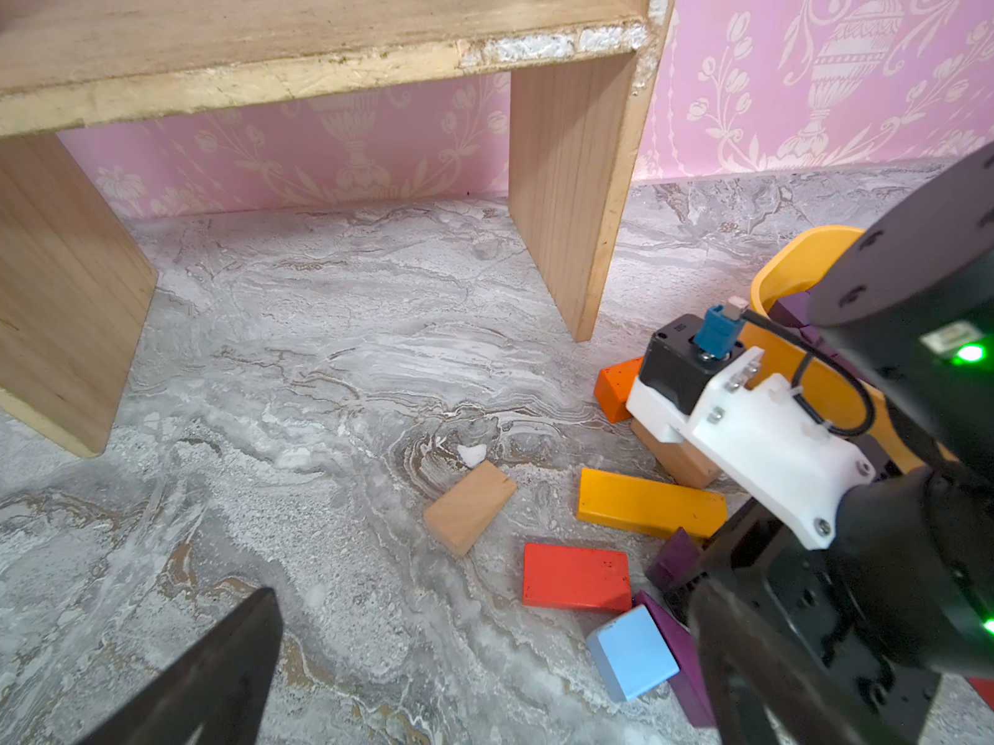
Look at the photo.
Prompt: Is it true that the orange block at (614, 383) is closer to the camera than the light-blue block at (630, 653)?
Response: no

Prompt: To make 'the light-blue block at (630, 653) is ___ the camera than the orange block at (614, 383)' false, which would you put in the blank, closer to or farther from?
Response: farther from

Prompt: From the wrist camera's view, if the gripper slides right, is it moving toward or away from the red block at (573, 578)?
Response: toward

